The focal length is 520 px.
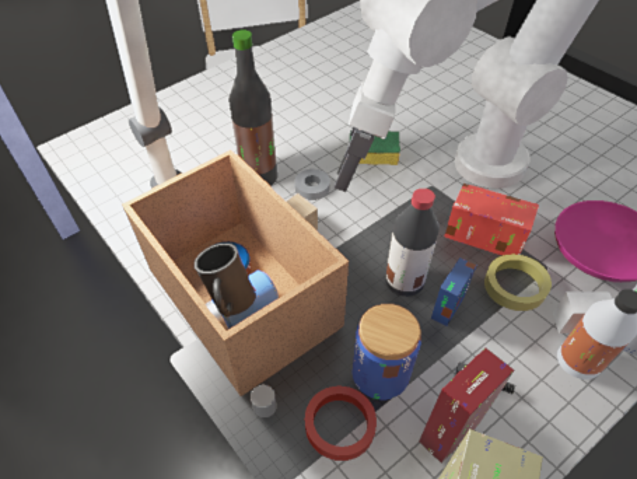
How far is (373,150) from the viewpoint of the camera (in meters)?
1.065

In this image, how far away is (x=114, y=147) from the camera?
1.137 meters

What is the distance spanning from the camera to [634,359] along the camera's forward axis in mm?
807

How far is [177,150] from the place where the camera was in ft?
3.701

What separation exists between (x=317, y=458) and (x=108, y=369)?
128.7 centimetres

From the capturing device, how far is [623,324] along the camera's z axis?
27.14 inches

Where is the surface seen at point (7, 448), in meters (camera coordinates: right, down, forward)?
(-0.992, 0.667, 1.569)

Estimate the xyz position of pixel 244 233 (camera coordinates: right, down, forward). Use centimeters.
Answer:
(-13.9, -1.2, 96.8)

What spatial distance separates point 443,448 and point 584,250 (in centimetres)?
47.3

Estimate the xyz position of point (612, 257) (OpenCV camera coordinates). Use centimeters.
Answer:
(50.1, 3.1, 92.9)

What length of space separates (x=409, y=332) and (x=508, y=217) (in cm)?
32.5

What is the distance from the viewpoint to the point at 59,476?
151.6cm

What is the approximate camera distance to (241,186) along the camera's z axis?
0.887m

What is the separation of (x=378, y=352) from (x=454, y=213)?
1.146 feet

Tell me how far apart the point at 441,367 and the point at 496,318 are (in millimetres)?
132

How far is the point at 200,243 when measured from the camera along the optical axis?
3.100 ft

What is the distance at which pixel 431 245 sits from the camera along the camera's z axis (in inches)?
31.19
